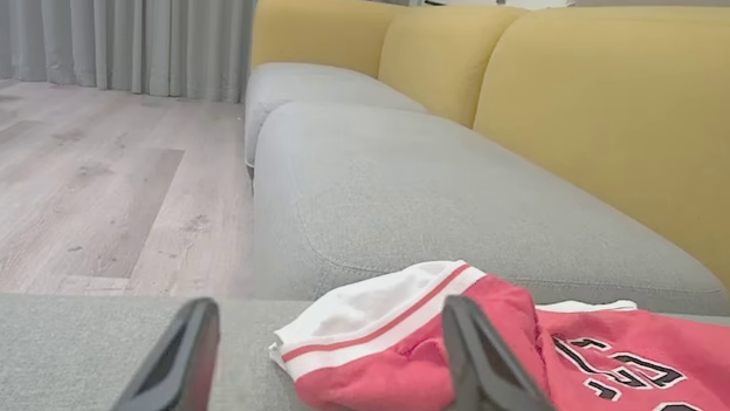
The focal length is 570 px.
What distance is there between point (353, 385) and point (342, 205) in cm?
48.2

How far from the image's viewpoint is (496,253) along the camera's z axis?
2.156 feet

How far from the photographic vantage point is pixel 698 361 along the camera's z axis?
1.182 feet

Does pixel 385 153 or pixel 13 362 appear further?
pixel 385 153

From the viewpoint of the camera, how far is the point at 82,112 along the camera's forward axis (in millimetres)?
2664

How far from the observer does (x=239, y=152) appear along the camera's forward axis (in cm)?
234.2

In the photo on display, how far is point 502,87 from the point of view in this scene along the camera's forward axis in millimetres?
1564

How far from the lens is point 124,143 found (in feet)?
7.33

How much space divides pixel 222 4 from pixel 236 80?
428mm

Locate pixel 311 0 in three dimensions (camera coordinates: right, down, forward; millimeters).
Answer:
(-245, -927, 2716)

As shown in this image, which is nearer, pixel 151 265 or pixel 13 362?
pixel 13 362

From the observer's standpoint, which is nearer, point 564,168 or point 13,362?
point 13,362

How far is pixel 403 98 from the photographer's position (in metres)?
2.01

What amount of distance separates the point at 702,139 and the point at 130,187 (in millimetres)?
1493

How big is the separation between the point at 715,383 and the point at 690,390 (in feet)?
0.05

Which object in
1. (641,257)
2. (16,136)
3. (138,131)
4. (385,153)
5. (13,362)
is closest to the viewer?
(13,362)

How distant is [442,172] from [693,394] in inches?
22.76

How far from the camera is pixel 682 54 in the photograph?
955mm

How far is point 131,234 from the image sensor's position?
1.41m

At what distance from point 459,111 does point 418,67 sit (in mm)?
475

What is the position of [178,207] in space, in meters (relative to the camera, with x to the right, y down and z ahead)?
(-0.540, 0.007, 1.640)

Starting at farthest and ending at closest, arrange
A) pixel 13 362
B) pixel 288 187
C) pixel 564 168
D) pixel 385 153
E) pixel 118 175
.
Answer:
pixel 118 175 > pixel 564 168 > pixel 385 153 > pixel 288 187 > pixel 13 362

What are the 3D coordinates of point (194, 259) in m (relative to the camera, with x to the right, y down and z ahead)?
(-0.401, 0.127, 1.325)
